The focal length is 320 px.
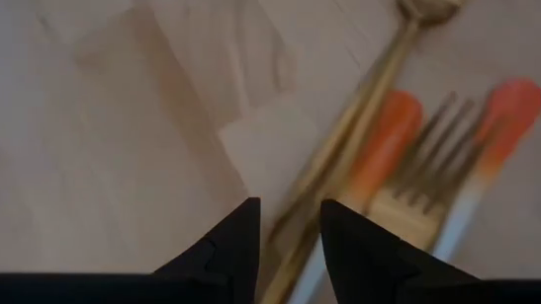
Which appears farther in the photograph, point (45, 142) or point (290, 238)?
point (45, 142)

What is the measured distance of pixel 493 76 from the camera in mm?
134

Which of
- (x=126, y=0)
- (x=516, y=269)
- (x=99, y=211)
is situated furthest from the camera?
(x=126, y=0)

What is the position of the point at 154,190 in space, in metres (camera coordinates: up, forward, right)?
(-0.017, 0.140, -0.051)

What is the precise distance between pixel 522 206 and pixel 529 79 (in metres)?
0.05

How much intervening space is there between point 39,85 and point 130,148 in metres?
0.06

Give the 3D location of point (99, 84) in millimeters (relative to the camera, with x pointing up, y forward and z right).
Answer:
(33, 154, -83)

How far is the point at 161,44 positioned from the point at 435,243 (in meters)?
0.15

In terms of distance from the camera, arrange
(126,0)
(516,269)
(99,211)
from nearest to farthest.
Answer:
(516,269) < (99,211) < (126,0)

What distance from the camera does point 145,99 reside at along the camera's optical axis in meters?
0.15

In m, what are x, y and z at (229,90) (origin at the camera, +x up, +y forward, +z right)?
(0.028, 0.146, -0.018)

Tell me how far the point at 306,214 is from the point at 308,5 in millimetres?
96

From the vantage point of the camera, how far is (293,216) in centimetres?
13.0

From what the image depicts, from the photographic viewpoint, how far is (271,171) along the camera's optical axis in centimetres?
13.6

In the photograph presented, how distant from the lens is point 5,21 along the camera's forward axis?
168 millimetres

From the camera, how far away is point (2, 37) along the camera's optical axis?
0.544 feet

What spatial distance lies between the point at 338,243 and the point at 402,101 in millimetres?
75

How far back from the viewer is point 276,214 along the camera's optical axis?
132 mm

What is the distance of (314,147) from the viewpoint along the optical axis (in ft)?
0.45

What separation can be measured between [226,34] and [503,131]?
0.13m

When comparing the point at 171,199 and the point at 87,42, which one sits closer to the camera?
the point at 171,199

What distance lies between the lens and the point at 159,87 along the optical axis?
5.90 inches

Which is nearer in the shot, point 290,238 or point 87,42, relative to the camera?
point 290,238
